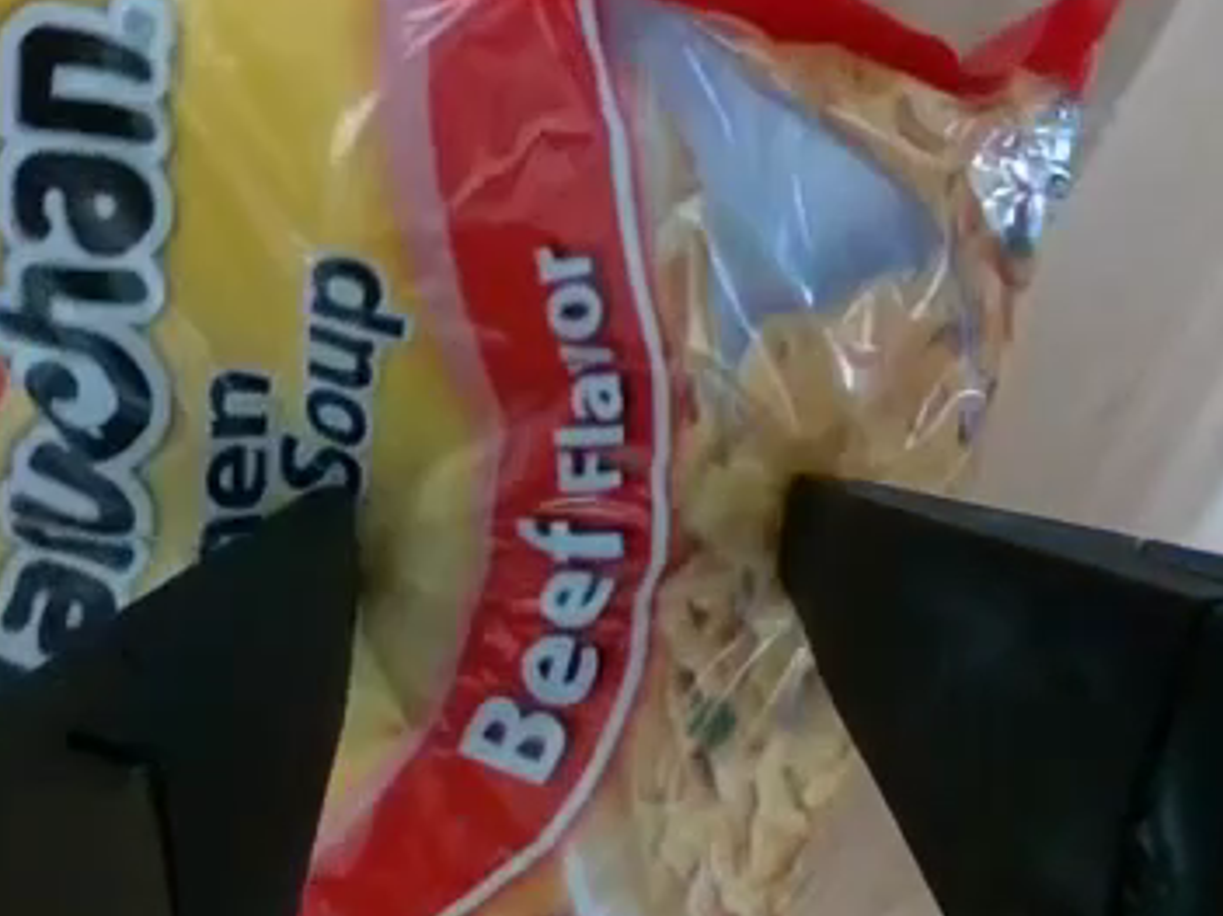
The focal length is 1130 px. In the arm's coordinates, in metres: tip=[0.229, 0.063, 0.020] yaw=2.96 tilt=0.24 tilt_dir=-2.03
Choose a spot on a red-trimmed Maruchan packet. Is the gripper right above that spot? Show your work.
Red-trimmed Maruchan packet: pixel (451, 203)
Where the gripper would land: (571, 535)
Gap right in the image ~ -0.012 m
Gap up in the image ~ 0.031 m
Image right, in the arm's axes = (cos(yaw), sin(yaw)) = (cos(2.96), sin(2.96)) = (-0.984, 0.181)
Image up, in the arm's axes = (-sin(yaw), cos(yaw)) = (-0.181, -0.984)
Move = gap right * image right + gap up * image up = -0.012 * (-0.984, 0.181) + 0.031 * (-0.181, -0.984) = (0.006, -0.033) m
New position = tip + move = (0.229, 0.063) + (0.006, -0.033) = (0.235, 0.030) m
Distance to move = sqrt(0.006**2 + (-0.033)**2) = 0.034 m
Lined up (within 0.02 m)? 0.034 >= 0.02, so no
